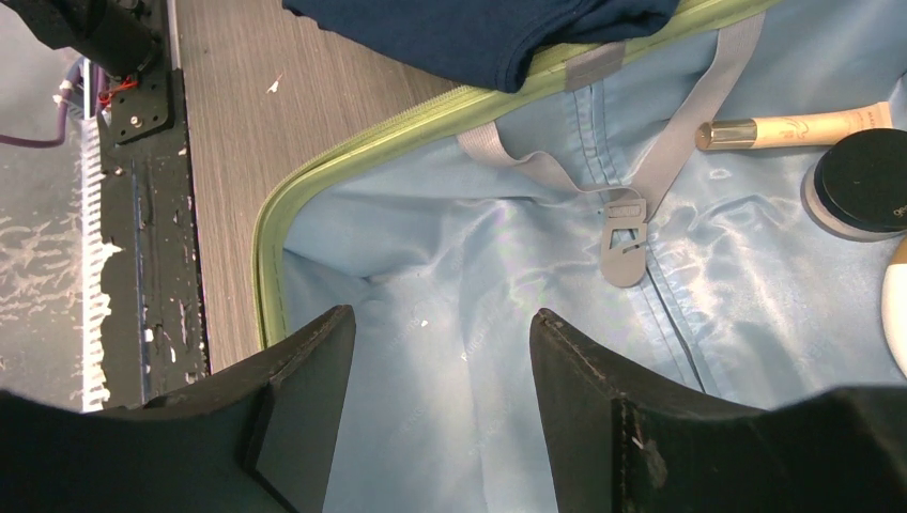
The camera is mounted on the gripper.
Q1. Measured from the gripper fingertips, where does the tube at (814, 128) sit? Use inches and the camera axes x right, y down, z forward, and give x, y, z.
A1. 8.9, -3.9, 5.1

